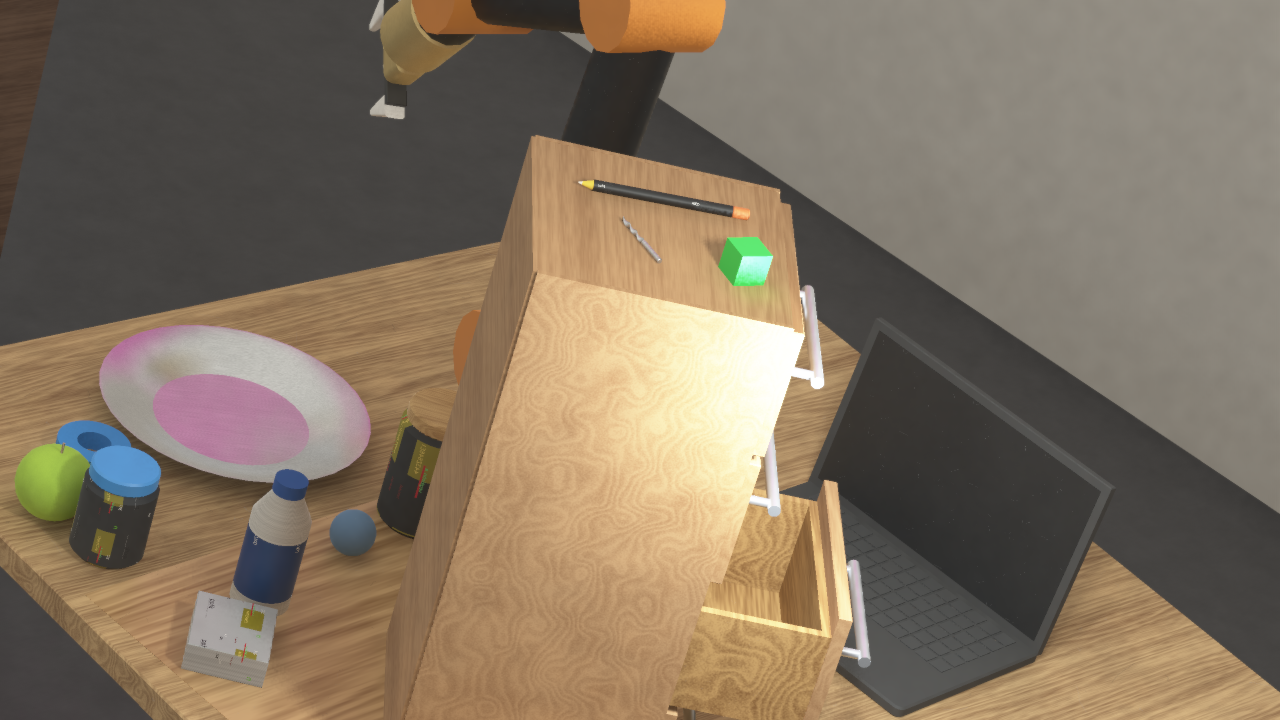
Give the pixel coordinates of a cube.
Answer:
(745, 261)

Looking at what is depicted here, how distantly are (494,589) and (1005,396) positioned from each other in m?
2.951

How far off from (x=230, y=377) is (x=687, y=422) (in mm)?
790

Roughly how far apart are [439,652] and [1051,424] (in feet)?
9.564

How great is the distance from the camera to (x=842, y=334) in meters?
6.774

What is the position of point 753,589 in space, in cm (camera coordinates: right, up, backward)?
(10.1, -20.3, -413.0)

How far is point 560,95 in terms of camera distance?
23.523 ft

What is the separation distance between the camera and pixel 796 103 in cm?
707.1

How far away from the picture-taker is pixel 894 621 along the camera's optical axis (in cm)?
438.4

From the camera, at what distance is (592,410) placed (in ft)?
12.409

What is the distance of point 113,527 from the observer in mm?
4107

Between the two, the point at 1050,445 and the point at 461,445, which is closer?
the point at 461,445

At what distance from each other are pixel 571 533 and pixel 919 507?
2.323 feet

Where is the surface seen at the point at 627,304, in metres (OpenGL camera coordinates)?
(-0.010, 0.044, -3.731)

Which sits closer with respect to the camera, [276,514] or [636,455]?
[636,455]

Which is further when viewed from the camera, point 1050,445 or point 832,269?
point 832,269

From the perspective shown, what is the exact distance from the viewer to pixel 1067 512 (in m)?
4.360

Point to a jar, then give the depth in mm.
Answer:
(115, 507), 4097 mm

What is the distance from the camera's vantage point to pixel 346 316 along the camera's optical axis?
15.131 ft
